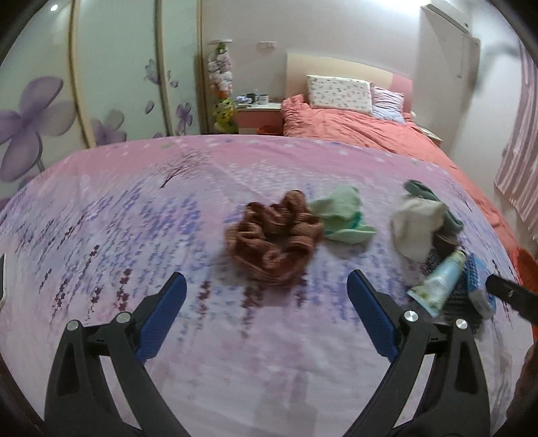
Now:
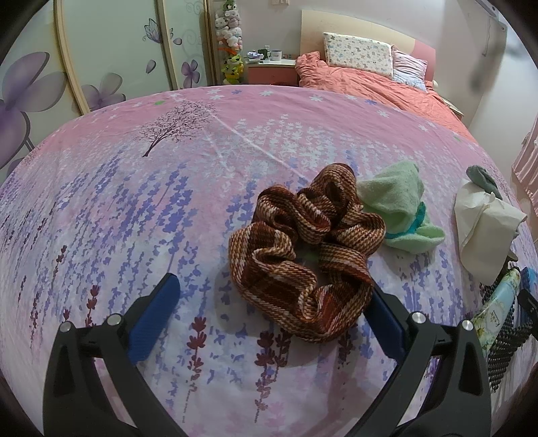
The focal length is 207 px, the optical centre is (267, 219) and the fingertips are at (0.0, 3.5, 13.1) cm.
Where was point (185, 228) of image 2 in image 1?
[197, 232]
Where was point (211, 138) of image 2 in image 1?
[211, 177]
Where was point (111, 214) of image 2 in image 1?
[139, 224]
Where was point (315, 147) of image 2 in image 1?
[284, 182]
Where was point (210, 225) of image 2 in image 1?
[213, 230]
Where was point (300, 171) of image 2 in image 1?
[272, 198]
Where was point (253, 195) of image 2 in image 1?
[240, 213]
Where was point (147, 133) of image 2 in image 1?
[161, 171]
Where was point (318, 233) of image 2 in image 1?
[278, 226]
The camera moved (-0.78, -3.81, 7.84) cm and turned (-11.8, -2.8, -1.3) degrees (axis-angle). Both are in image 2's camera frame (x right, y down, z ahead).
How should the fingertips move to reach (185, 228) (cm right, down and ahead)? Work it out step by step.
Match in image 1: (197, 232)
Lens distortion: small
Without the rotation = (197, 232) rotated by (11.8, 2.8, 1.3) degrees = (208, 188)
Disparity in y = 188 - 228 = -40 px
Pixels from centre = 188 - 219 = -31 px
Depth = (focal length * move down - pixels from centre * move ahead) / disparity = (207 * (-3.81) - (-31) * 7.84) / (-40) = (-788.67 - (-243.04)) / (-40) = -545.63 / (-40) = 13.6 cm
Right of the camera ~ -5.7 cm
Down from the camera ~ 0.6 cm
From the fingertips = (right, down, depth) - fingertips = (-5.7, 0.6, 13.6) - (0.0, 3.5, 13.1) = (-5.7, -2.9, 0.5) cm
Would the fingertips close on that exact spot? no
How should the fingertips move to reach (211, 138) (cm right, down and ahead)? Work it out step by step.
Match in image 1: (211, 177)
Lens distortion: small
Without the rotation = (211, 177) rotated by (11.8, 2.8, 1.3) degrees = (220, 130)
Disparity in x = 220 - 211 = 9 px, too small to triangulate
Estimated depth ~ 19.9 cm
Right of the camera ~ -5.9 cm
Down from the camera ~ -8.4 cm
From the fingertips = (right, down, depth) - fingertips = (-5.9, -8.4, 19.9) - (0.0, 3.5, 13.1) = (-5.9, -11.9, 6.8) cm
Would the fingertips close on that exact spot? no
